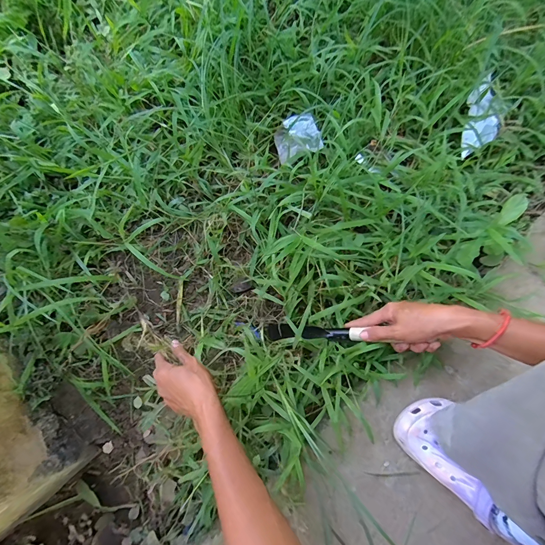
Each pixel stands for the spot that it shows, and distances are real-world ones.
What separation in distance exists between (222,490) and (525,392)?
296 millimetres

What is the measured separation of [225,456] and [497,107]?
726mm

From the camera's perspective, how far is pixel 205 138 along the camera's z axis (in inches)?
23.27

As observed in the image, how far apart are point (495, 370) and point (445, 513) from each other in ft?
0.752

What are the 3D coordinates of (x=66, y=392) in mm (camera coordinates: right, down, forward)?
(-379, 220, 574)

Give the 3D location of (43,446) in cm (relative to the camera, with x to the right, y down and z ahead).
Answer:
(-36.1, 27.3, 49.2)

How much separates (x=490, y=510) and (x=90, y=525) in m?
0.663

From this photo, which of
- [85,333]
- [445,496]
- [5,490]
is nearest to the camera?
[5,490]

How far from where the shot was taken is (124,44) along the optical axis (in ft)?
2.224

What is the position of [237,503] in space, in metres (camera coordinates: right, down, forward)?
(-0.036, 0.237, 0.322)

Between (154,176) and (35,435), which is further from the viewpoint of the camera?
(154,176)

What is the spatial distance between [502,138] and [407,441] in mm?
583

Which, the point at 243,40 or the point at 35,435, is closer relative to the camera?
the point at 35,435

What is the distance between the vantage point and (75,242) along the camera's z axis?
1.905 ft

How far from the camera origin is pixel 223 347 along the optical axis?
444 mm

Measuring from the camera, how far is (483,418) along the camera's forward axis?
300 mm

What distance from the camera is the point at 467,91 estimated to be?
569 millimetres

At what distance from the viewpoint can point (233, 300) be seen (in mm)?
620

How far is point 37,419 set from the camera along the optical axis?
1.685ft

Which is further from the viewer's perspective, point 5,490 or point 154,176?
point 154,176

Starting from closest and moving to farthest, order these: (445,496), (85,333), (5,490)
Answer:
(5,490), (445,496), (85,333)

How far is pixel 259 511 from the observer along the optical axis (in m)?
0.319

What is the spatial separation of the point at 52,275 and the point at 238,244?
35.0 cm
